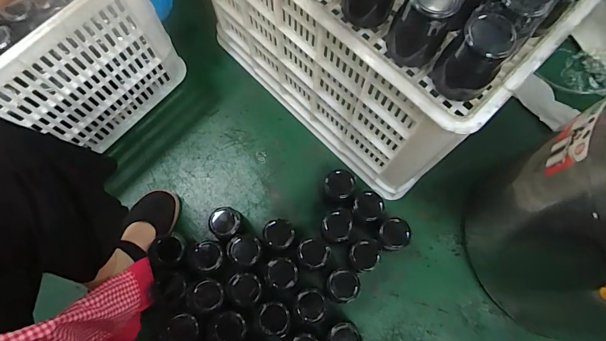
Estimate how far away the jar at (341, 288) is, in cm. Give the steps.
Edges: (325, 286), (360, 286)
Physical size ≈ 6.6 cm
Apparent size = 360 - 325 = 35 px
Focal length ≈ 350 px
Depth = focal length · physical size / apparent size = 350 · 6.6 / 35 = 66.0 cm
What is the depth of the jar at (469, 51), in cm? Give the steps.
Edges: (505, 14), (442, 95)
Physical size ≈ 12.1 cm
Apparent size = √((505 - 442)² + (95 - 14)²) = 103 px
Depth = focal length · physical size / apparent size = 350 · 12.1 / 103 = 41.1 cm
